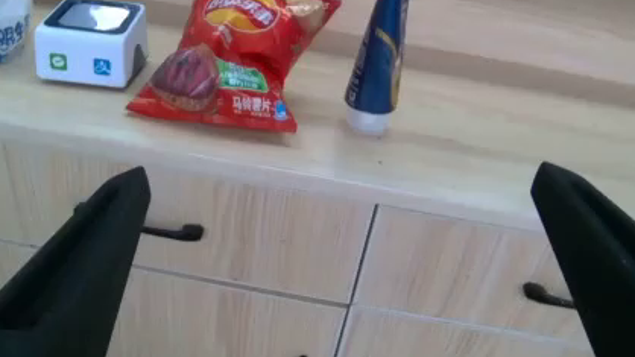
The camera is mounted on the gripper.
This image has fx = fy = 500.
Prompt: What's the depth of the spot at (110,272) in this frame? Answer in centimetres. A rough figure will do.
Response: That's 10 cm.

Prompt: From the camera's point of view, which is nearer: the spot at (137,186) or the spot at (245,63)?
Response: That would be the spot at (137,186).

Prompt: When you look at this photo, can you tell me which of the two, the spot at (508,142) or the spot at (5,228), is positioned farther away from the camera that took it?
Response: That's the spot at (508,142).

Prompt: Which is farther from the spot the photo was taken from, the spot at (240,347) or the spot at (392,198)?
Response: The spot at (240,347) is the farther one.

